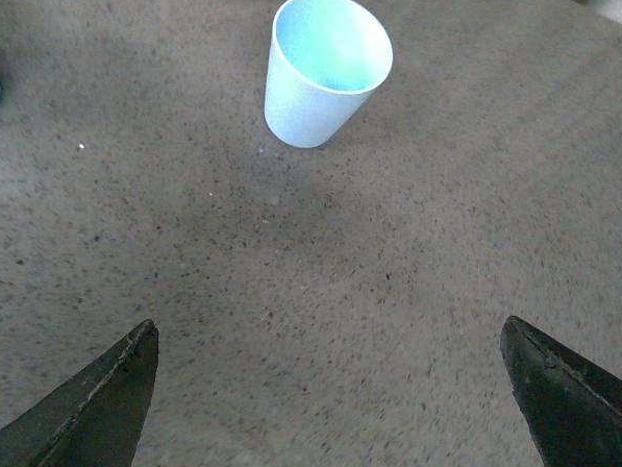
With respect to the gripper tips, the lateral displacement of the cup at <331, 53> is 0.7 in right.
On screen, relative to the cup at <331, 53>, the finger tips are lower.
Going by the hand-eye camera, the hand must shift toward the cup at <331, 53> up.
